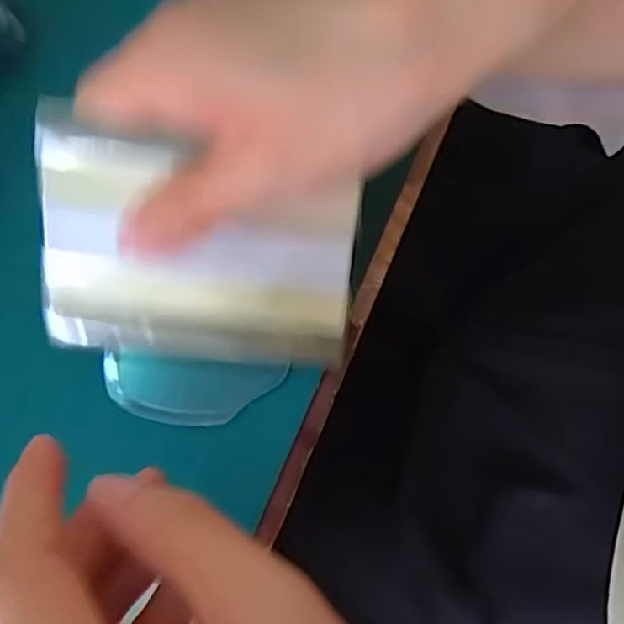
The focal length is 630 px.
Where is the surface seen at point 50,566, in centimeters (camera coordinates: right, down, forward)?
(-5.4, 5.3, 13.1)

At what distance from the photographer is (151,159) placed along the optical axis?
195 mm

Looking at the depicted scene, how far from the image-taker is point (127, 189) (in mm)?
197

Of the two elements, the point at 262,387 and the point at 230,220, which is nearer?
the point at 230,220

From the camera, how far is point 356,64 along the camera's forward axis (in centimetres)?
15.8

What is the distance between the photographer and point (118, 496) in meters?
0.158

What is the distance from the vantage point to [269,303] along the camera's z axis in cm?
21.4

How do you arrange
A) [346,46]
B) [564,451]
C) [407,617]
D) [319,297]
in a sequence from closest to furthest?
[346,46]
[319,297]
[564,451]
[407,617]

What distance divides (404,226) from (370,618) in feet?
0.877

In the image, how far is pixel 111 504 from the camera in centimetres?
15.7

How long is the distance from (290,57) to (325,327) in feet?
0.300

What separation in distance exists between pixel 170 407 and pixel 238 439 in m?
0.027

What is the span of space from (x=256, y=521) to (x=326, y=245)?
10.1cm

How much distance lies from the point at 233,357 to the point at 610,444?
7.70 inches

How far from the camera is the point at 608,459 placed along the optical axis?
11.88 inches

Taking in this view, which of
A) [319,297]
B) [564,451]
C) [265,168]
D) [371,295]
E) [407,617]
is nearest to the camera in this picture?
[265,168]

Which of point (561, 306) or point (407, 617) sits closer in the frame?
point (561, 306)

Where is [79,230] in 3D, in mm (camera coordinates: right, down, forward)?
(-74, -26, 200)

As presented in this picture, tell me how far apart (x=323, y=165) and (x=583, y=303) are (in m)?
0.211

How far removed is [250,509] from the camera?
0.738 feet

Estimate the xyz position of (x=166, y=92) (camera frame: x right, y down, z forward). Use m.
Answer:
(-0.040, -0.061, 0.174)

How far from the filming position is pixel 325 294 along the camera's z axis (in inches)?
8.41

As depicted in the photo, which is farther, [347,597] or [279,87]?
[347,597]
